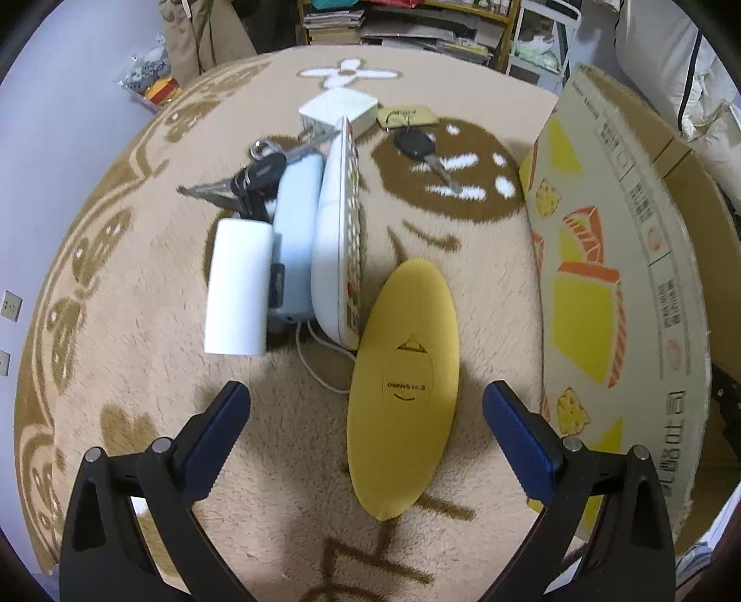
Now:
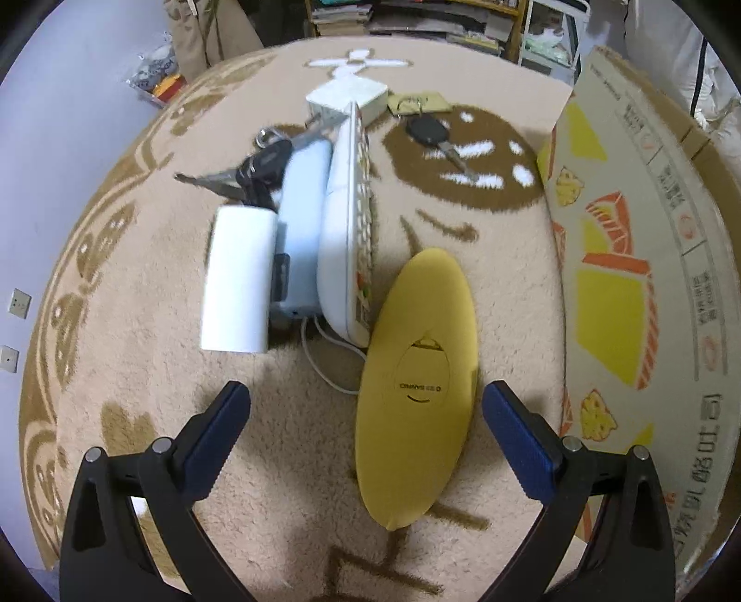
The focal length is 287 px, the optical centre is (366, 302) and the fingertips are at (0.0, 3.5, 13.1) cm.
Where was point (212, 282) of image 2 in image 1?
[213, 290]
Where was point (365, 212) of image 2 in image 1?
[354, 224]
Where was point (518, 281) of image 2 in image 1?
[498, 288]
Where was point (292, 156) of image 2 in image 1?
[285, 169]
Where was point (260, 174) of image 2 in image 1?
[256, 186]
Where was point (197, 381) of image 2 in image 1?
[196, 382]
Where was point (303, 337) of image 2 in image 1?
[297, 340]
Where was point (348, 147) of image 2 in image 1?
[339, 162]
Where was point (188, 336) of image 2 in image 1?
[187, 340]
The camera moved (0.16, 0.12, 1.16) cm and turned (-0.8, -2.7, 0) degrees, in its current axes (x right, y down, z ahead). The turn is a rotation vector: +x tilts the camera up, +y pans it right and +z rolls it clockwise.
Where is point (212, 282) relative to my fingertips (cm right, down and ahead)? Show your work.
Match in image 1: (213, 290)
Lens distortion: significant, but it mostly cancels in the depth
Corrected for the turn = (213, 290) rotated by (0.8, 2.7, 0) degrees = (230, 286)
Parallax in x = 230 - 212 = 18 px
Pixels from centre = 230 - 366 = -136 px
Depth = (focal length · move right - pixels from centre · move ahead) / parallax = (287 · 0.16 - (-136) · 1.16) / 18 = (45.92 - (-157.76)) / 18 = 203.68 / 18 = 11.3 cm
Right of the camera ≈ -6.8 cm
Down from the camera ≈ -0.9 cm
Offset = (right, down, depth) - fingertips = (-6.8, -0.9, 11.3) - (0.0, 3.5, 13.1) = (-6.8, -4.4, -1.8) cm
Between the fingers? no
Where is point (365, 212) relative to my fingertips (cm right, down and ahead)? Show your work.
Match in image 1: (354, 224)
Lens distortion: small
Corrected for the turn = (354, 224) rotated by (0.8, 2.7, 0) degrees = (368, 220)
Parallax in y = 220 - 212 = 8 px, too small to triangulate
Estimated depth ≈ 14.5 cm
Right of the camera ≈ -0.1 cm
Down from the camera ≈ -4.7 cm
Offset = (right, down, depth) - fingertips = (-0.1, -4.7, 14.5) - (0.0, 3.5, 13.1) = (-0.1, -8.2, 1.4) cm
Between the fingers? no
